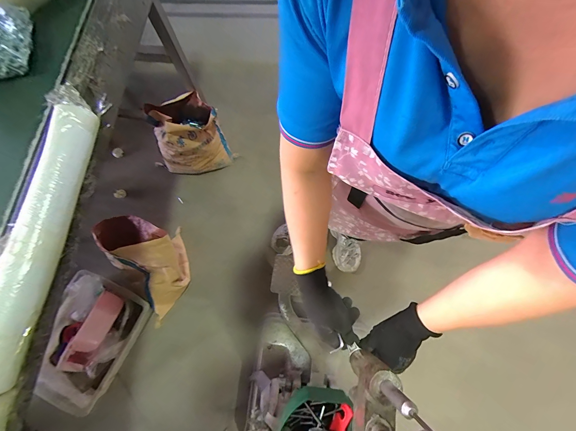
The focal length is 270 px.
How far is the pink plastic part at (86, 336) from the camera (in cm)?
104.4
